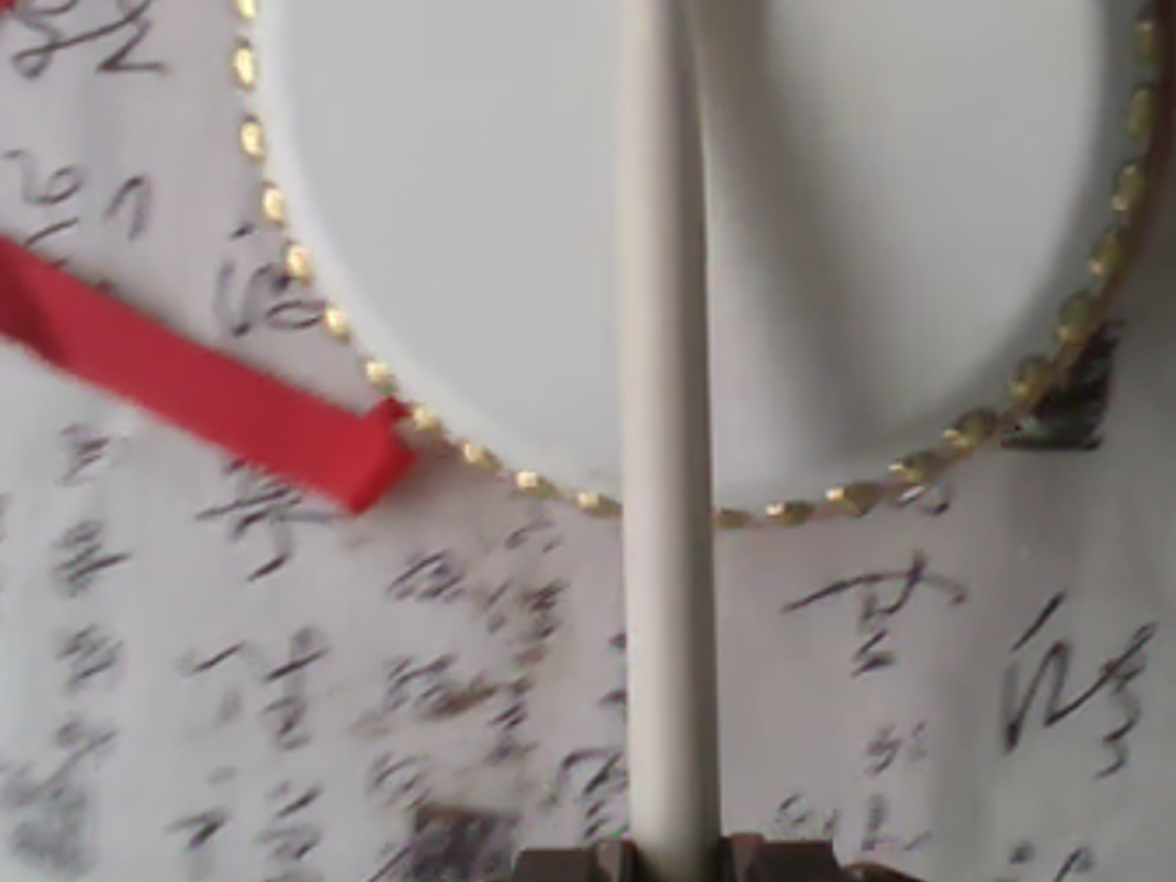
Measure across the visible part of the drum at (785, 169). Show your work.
Real span ≈ 15.9 cm
Opposite edges: (260, 169), (1156, 169)
Span in pixels = 1156 − 260 = 896 px
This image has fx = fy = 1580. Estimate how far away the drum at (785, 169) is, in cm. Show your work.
Depth = focal length × real span ÷ span in pixels = 1580 × 15.9 ÷ 896 = 28.0 cm
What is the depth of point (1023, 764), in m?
0.405
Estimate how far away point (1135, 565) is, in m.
0.392
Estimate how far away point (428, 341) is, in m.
0.288
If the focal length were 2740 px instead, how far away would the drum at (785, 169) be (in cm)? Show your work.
Depth = focal length × real span ÷ span in pixels = 2740 × 15.9 ÷ 896 = 48.6 cm
